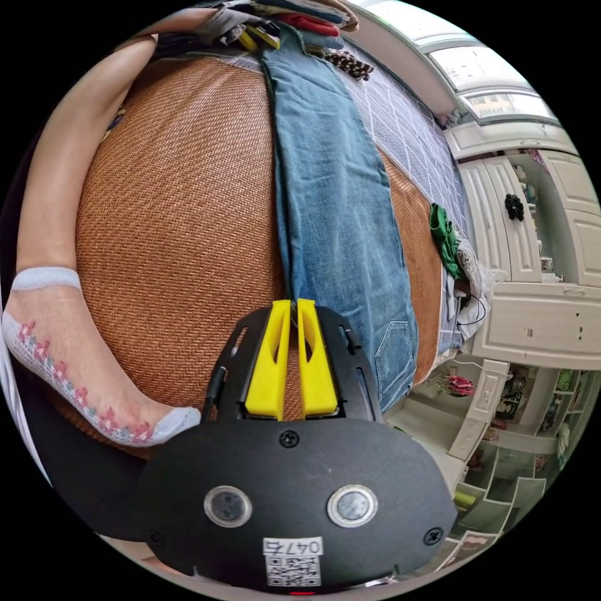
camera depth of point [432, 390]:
127.9 centimeters
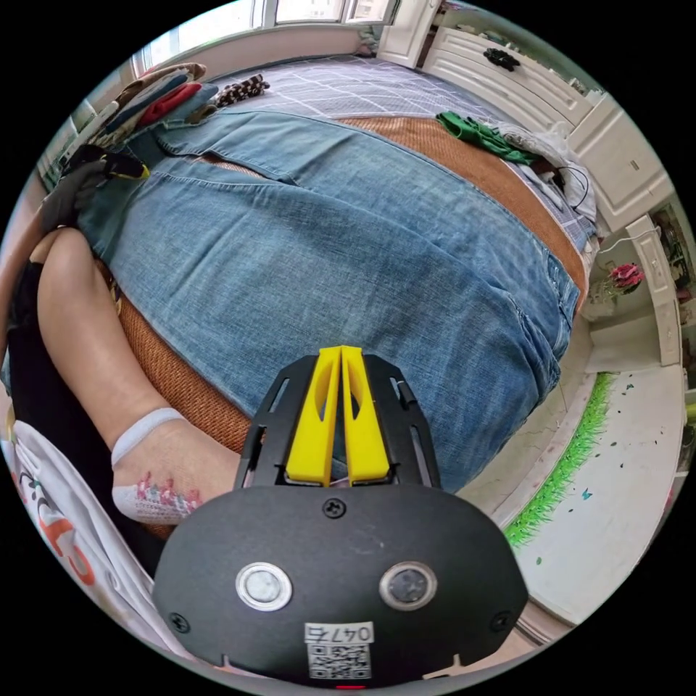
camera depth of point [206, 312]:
16.5 centimeters
